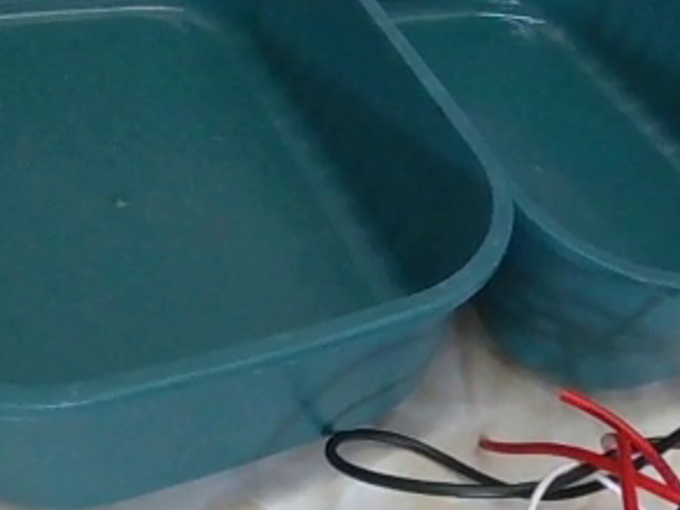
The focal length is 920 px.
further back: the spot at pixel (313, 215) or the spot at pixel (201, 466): the spot at pixel (313, 215)
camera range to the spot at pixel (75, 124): 33.8cm
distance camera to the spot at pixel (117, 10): 38.6cm
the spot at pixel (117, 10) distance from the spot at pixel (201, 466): 22.1cm
